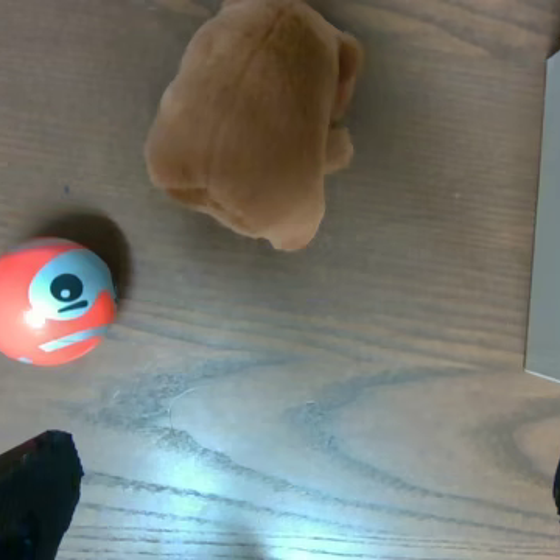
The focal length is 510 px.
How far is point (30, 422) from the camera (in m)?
0.264
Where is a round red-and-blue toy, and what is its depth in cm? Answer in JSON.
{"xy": [45, 294], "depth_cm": 21.2}
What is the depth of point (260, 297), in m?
0.279
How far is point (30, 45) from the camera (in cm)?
26.5
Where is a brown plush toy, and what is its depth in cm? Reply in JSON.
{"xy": [249, 140], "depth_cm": 20.5}
